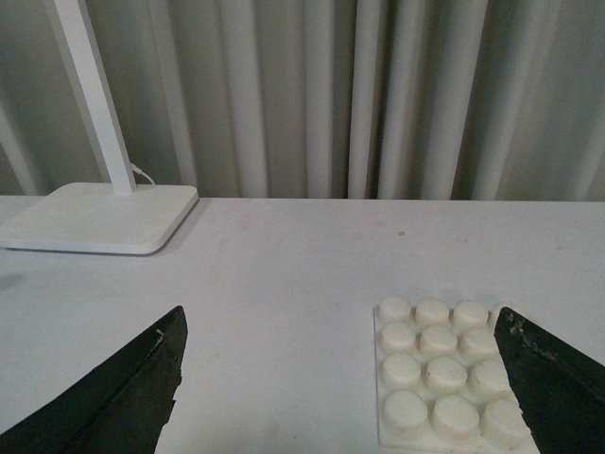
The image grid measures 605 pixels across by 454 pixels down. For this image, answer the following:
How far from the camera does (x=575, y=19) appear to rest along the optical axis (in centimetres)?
45.0

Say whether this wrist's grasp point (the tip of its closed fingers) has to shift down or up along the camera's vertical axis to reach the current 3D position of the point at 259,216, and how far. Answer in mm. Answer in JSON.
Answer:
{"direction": "up", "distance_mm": 44}

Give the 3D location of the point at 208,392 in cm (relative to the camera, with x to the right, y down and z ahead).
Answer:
(-7.1, 12.1, 28.1)

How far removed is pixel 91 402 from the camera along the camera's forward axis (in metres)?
0.07

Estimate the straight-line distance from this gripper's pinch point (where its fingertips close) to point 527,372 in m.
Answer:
0.05

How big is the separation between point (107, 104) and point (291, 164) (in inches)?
10.43

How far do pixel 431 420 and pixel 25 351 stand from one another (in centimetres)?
33.1

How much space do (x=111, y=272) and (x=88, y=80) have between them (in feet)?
0.76

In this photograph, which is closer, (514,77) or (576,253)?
(576,253)

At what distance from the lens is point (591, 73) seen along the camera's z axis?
0.48 meters

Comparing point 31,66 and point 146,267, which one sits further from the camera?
point 31,66

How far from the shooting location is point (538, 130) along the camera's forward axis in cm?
52.6

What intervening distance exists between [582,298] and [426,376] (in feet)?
0.68

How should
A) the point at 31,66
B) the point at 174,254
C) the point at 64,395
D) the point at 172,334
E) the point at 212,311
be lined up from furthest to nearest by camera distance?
the point at 31,66 → the point at 174,254 → the point at 212,311 → the point at 172,334 → the point at 64,395

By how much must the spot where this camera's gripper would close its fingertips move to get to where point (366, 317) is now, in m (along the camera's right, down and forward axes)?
(0.051, 0.057, 0.248)

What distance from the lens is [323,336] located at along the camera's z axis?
330 mm

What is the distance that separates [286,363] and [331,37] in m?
0.38

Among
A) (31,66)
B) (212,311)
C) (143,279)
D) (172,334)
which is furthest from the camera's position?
(31,66)

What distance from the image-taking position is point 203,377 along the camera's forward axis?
0.29m

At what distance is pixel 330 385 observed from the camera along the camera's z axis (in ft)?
0.94

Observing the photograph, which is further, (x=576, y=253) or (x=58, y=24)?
(x=58, y=24)

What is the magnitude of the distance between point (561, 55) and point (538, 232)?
0.741ft

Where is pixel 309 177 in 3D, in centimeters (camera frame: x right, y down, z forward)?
(1.0, -8.4, 58.4)

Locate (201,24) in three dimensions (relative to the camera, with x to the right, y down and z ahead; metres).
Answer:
(-0.133, -0.273, 0.491)

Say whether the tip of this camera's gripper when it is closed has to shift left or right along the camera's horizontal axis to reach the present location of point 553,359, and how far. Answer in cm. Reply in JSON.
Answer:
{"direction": "right", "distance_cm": 4.5}

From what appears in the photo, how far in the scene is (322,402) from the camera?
27.4 centimetres

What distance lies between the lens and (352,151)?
0.54 m
